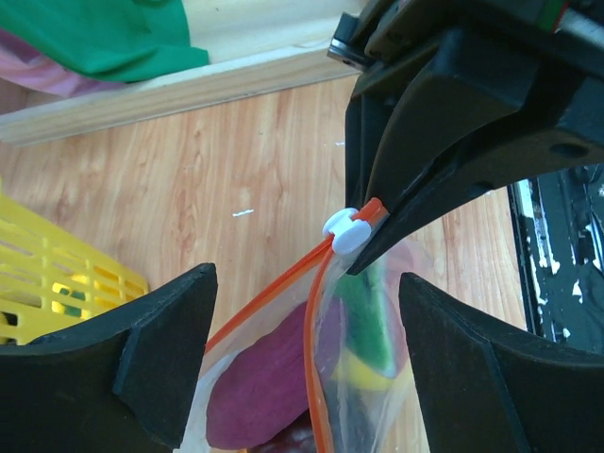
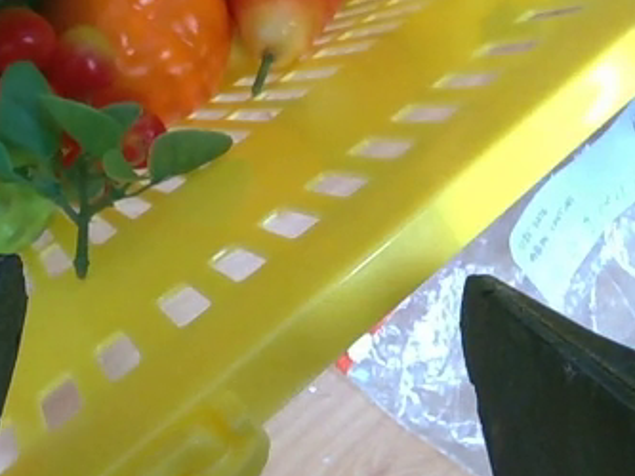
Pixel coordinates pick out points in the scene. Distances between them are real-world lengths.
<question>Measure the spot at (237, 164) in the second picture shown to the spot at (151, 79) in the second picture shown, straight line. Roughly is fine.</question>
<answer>That's roughly 82 millimeters.</answer>
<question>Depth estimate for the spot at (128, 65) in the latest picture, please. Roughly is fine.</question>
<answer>It's roughly 289 millimeters from the lens.</answer>
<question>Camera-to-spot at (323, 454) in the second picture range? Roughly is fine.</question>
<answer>About 412 millimeters.</answer>
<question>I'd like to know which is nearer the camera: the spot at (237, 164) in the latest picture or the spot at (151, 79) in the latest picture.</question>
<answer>The spot at (237, 164) in the latest picture.</answer>
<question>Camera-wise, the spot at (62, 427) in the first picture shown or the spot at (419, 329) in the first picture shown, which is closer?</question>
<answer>I'd say the spot at (62, 427) in the first picture shown.</answer>
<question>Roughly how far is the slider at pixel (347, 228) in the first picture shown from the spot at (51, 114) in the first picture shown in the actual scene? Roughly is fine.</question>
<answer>Approximately 529 millimeters.</answer>
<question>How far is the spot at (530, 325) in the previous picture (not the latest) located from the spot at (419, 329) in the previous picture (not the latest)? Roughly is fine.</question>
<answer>They're about 294 millimeters apart.</answer>
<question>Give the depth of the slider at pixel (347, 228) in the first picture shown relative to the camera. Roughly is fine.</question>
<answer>The depth is 127 millimeters.</answer>
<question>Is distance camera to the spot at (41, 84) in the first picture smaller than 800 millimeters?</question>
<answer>yes</answer>
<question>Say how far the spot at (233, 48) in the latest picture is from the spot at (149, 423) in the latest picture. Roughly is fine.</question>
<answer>Around 224 millimeters.</answer>
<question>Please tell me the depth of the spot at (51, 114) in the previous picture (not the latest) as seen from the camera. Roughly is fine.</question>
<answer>Estimated at 487 millimeters.</answer>
